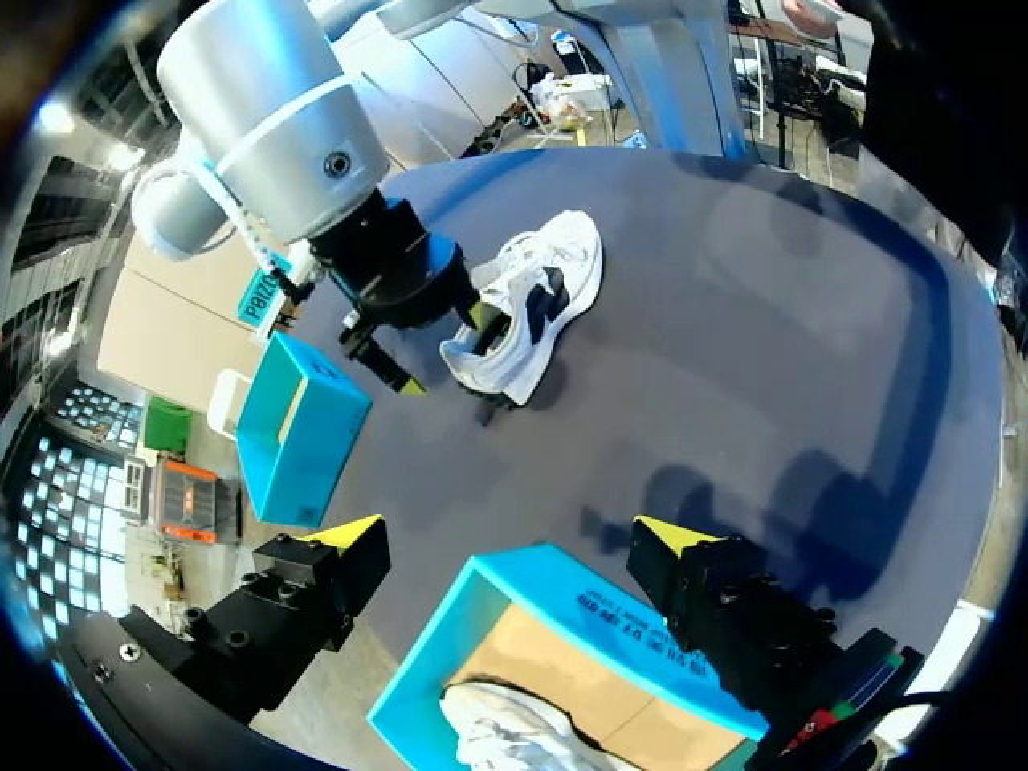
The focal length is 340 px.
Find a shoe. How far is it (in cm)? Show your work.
Location: (543, 277)
Opposite edges: (475, 266), (565, 326)
Apparent size = √((565 − 475)² + (326 − 266)²) = 108 px
Real size ≈ 13.4 cm
Depth = focal length × real size / apparent size = 340 × 13.4 / 108 = 42.2 cm
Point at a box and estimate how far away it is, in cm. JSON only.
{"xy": [493, 635], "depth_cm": 34.3}
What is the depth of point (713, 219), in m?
0.366
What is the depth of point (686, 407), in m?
0.329
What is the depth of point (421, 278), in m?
0.194
